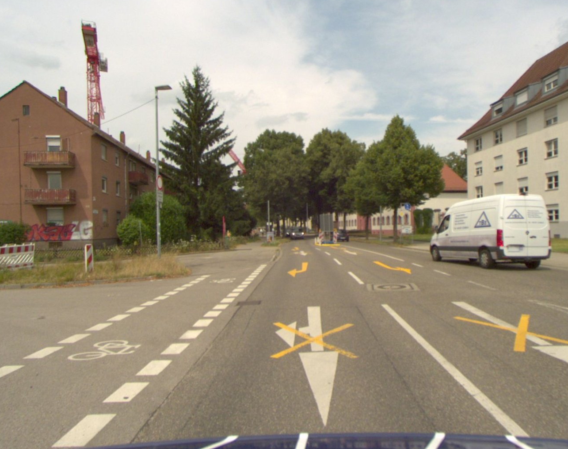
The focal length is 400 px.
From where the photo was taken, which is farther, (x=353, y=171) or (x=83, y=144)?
(x=353, y=171)

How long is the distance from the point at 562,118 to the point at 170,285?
110 feet

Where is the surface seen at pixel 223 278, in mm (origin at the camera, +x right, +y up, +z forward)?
(-2164, -1938, 14625)

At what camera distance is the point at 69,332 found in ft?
24.2

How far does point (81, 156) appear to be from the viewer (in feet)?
105

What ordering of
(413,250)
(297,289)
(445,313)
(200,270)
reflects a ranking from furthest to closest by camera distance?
(413,250) > (200,270) > (297,289) > (445,313)

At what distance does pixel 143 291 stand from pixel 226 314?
16.0ft

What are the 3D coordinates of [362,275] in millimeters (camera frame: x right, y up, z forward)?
(2700, -1742, 13547)

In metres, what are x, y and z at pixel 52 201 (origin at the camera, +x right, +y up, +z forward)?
(-16.98, 1.60, 30.69)

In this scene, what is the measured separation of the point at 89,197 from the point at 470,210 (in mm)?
27924

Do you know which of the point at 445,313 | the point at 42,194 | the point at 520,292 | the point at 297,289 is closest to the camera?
the point at 445,313

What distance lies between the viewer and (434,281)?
458 inches

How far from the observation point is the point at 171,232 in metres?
35.9

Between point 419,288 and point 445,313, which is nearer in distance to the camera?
point 445,313

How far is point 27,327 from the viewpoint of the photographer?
26.1ft

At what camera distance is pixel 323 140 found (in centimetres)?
6243

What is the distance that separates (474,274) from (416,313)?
6.78 m

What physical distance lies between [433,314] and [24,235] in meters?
28.4

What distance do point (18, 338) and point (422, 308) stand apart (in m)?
7.38

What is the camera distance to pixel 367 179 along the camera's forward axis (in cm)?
4331

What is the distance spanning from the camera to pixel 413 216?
208 feet

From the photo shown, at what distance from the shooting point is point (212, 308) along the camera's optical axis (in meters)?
8.88

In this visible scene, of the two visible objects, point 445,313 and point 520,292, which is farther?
point 520,292
